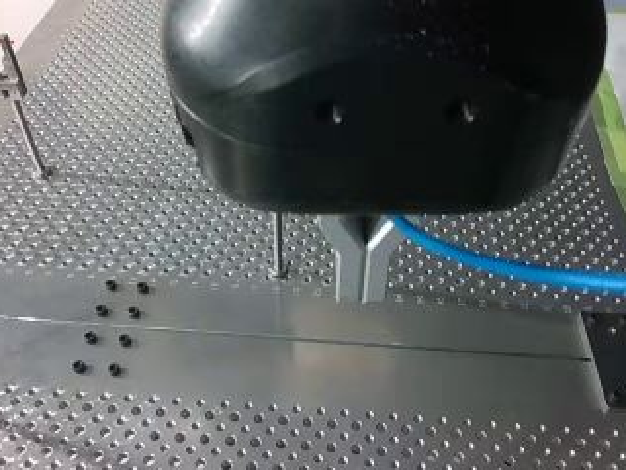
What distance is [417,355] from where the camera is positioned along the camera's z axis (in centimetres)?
52.8

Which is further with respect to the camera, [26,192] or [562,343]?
[26,192]

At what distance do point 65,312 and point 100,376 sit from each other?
3.24 inches

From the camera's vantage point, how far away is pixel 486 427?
0.482m

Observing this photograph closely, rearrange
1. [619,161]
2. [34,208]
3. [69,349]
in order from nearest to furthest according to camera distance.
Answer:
[69,349], [34,208], [619,161]

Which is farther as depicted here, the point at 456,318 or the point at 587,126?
the point at 587,126

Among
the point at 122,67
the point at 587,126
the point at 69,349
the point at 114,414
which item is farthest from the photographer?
the point at 122,67

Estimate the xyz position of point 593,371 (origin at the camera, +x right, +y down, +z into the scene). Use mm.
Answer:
(246, 119, 520)

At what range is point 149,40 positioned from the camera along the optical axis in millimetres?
894

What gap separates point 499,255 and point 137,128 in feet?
1.506

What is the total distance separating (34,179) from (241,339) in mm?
328

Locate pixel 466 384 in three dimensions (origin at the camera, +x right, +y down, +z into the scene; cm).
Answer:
(13.2, 12.9, 50.8)

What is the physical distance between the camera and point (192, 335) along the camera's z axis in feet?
1.759

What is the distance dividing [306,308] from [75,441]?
0.224m

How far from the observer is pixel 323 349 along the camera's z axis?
0.530m

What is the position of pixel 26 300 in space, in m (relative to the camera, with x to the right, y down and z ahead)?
(-0.268, 0.061, 0.558)

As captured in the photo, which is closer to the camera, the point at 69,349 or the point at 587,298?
the point at 69,349

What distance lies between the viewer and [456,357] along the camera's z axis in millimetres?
527

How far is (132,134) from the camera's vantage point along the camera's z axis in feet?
2.423

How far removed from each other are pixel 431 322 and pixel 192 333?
0.220 m

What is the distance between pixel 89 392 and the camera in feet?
1.621

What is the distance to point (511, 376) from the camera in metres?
0.516

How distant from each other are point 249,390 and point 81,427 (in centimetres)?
13.6
